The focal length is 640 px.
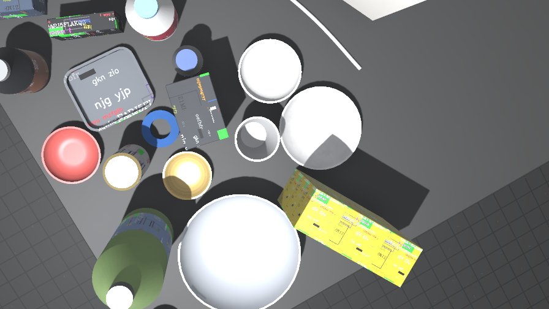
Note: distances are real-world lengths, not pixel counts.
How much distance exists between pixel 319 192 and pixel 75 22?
422 millimetres

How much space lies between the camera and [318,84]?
1037 millimetres

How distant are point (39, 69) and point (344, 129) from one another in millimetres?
472

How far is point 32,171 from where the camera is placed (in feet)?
5.350

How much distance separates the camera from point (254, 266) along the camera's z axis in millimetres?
1053

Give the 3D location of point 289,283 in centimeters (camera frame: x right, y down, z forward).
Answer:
(2.3, 19.9, 99.6)

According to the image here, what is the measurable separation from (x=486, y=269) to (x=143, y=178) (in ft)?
3.719

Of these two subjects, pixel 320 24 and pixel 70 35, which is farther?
pixel 320 24

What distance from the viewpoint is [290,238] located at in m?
1.015

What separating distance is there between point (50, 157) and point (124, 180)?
178 mm

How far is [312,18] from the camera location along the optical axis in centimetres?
102.0

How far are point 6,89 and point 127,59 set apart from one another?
0.194m

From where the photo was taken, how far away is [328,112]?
3.410 feet

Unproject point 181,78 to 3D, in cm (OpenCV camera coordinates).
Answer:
(-14.7, -12.0, 101.4)

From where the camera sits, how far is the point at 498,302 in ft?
5.900

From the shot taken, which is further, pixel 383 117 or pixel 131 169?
pixel 383 117

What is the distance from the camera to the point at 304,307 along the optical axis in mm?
1742

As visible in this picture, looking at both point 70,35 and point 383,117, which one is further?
point 383,117

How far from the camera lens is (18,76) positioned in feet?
2.833

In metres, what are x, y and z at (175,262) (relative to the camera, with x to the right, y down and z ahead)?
(-0.160, 0.174, 1.045)

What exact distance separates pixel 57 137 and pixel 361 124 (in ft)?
1.578
